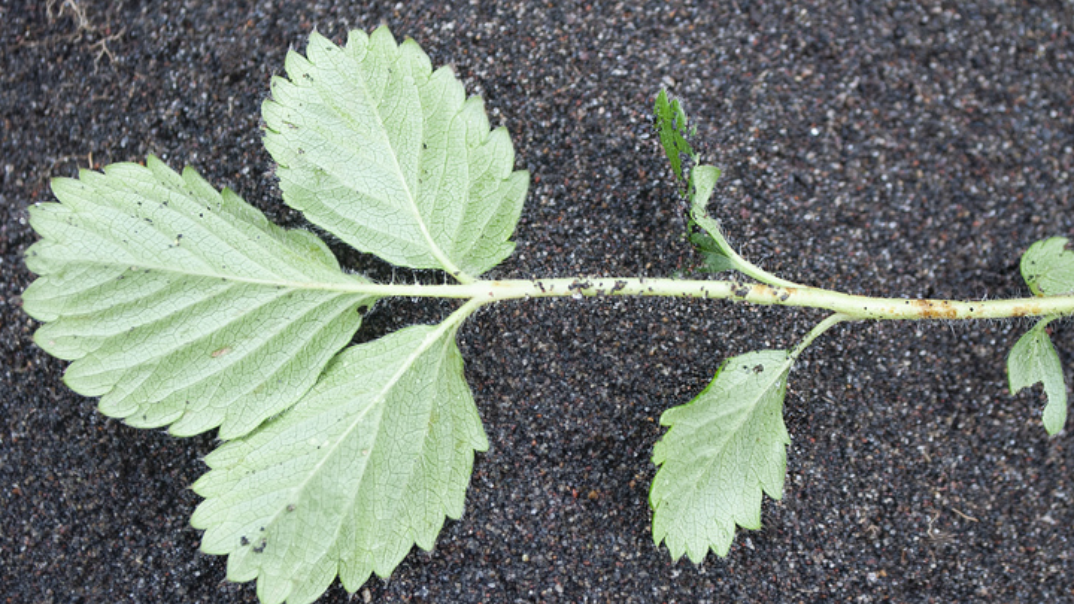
**Could you tell me the width of the small serrated leaflet at pixel (721, 457)?**
1.0 inches.

**how long the small serrated leaflet at pixel (721, 457) is?**
1.7 inches.

**Depth to the green stem at pixel (803, 294), please.**
7.1 inches.

**What's the distance to the plant cutting from the camera position?**
6.7 inches.

